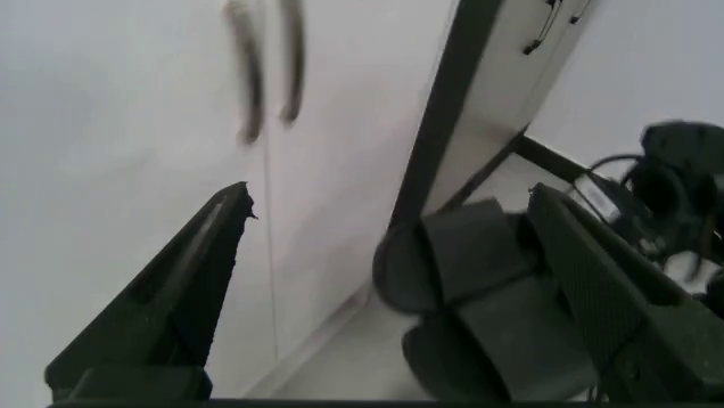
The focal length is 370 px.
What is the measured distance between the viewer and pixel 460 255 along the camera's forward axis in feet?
1.12

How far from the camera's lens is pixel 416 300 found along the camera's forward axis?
0.34 m

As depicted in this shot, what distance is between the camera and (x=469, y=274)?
0.33m

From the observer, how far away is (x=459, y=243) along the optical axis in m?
0.34
